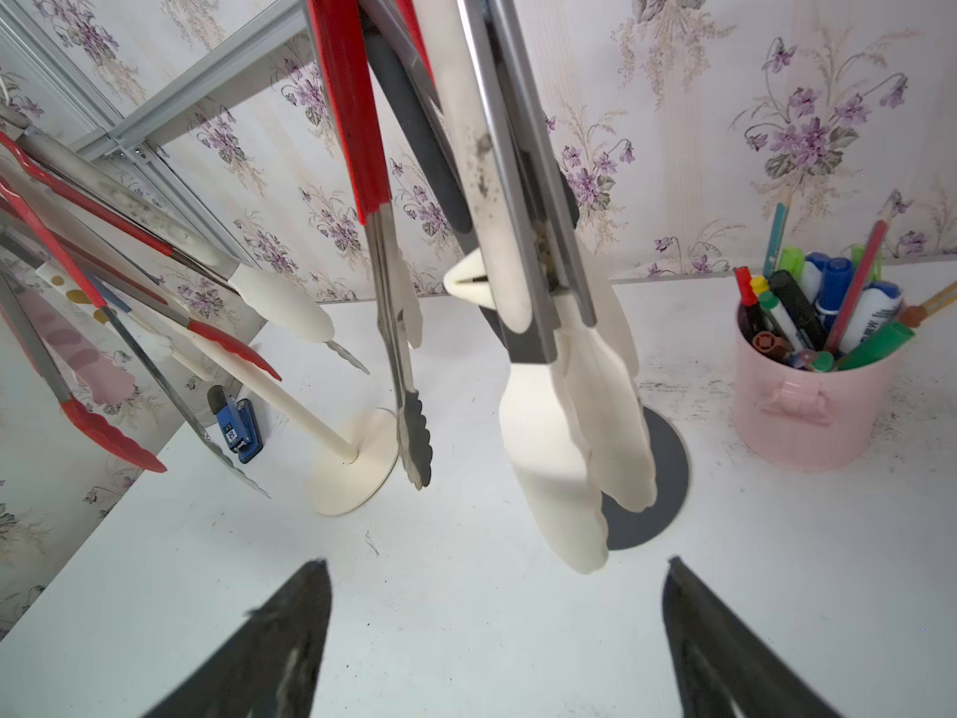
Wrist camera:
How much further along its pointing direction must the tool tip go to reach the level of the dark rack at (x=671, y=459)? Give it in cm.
22 cm.

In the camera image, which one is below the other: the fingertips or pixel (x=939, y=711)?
Pixel (x=939, y=711).

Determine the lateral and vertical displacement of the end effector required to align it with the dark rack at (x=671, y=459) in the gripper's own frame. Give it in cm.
Right 16 cm; down 15 cm.

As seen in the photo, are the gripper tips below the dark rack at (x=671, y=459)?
Yes.

